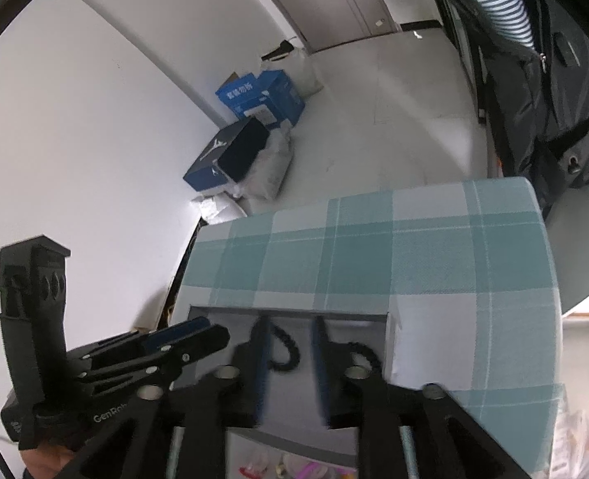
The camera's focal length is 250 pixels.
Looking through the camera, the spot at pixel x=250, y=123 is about 1008mm away.
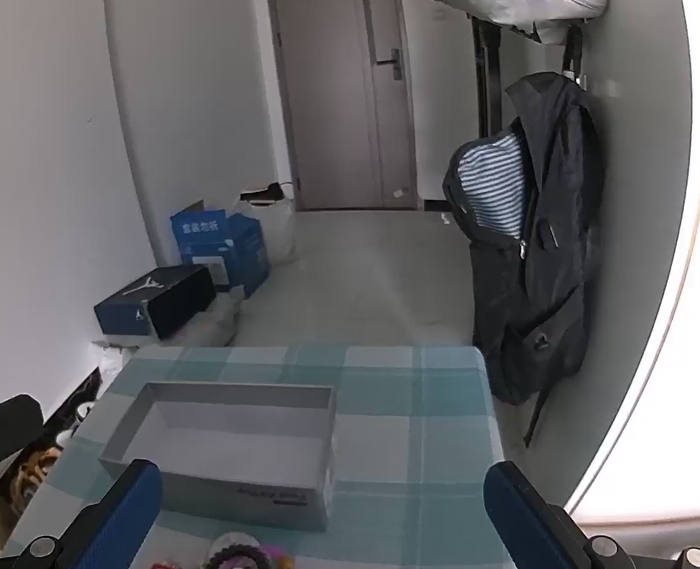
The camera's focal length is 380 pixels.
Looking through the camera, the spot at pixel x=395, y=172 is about 2480mm away.
